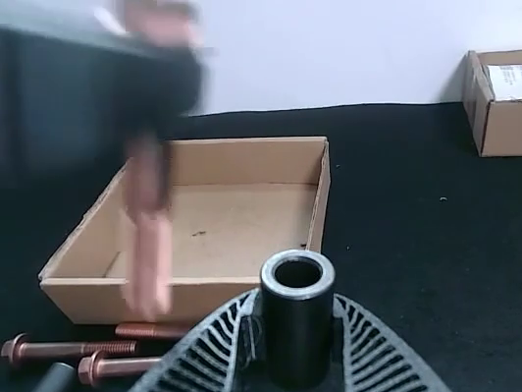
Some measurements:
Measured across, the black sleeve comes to 0.019 meters.
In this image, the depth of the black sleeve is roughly 0.112 meters.
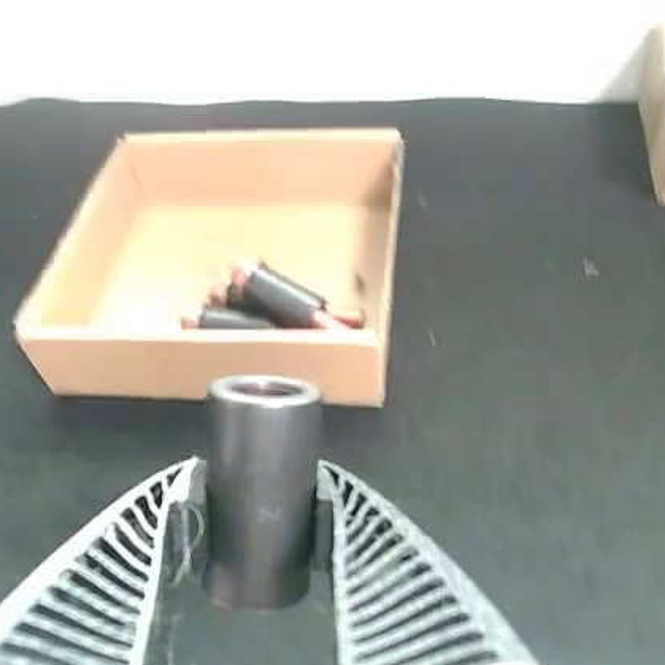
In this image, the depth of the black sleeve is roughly 0.114 meters.
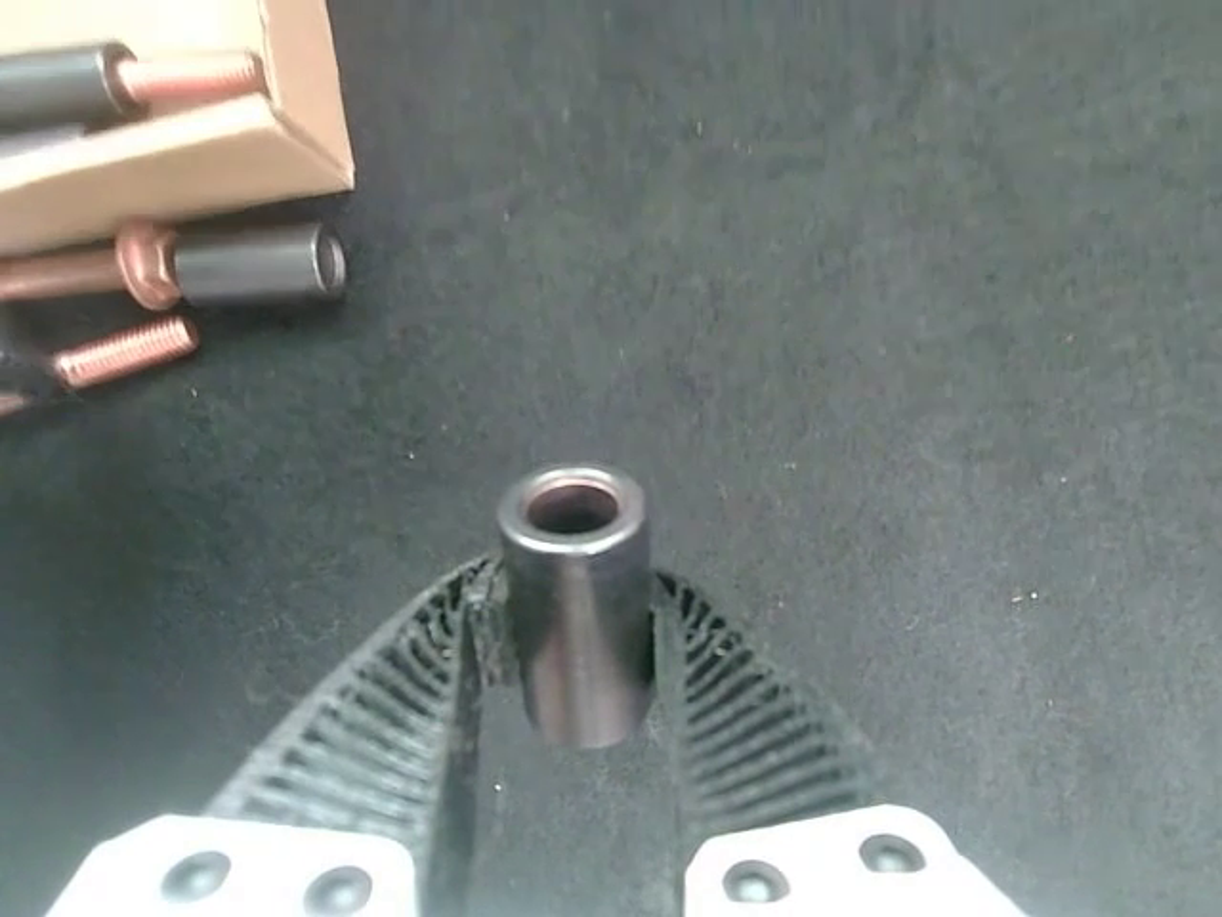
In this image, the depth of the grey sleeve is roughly 0.113 meters.
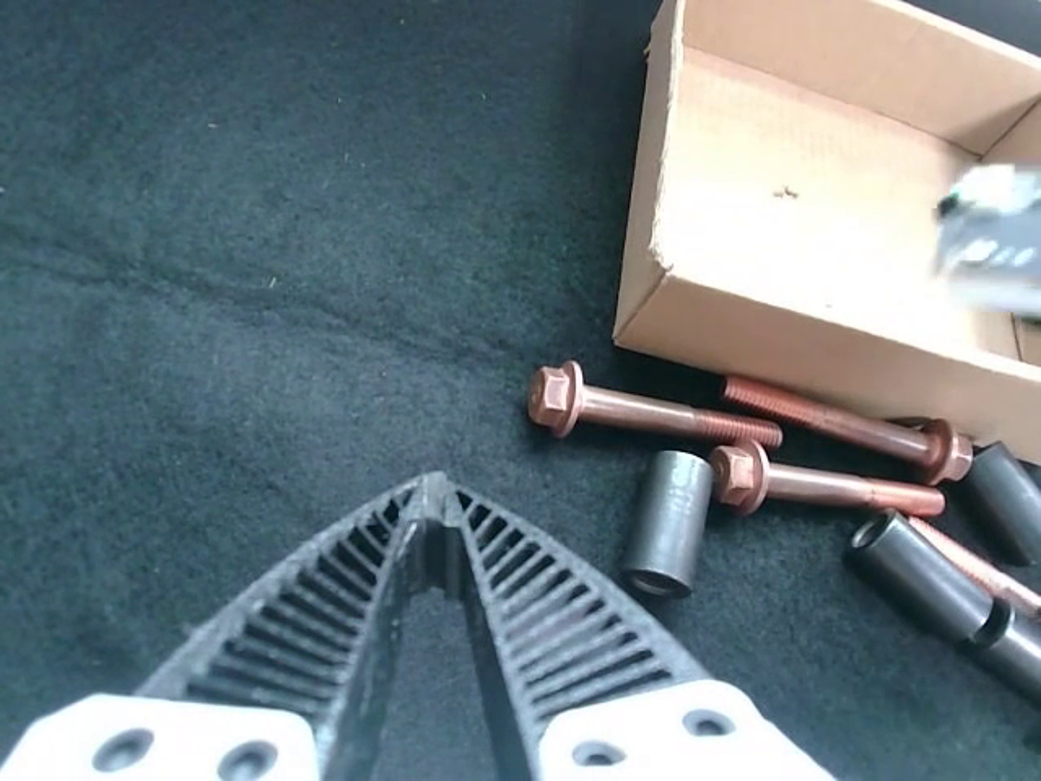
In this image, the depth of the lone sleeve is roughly 0.176 meters.
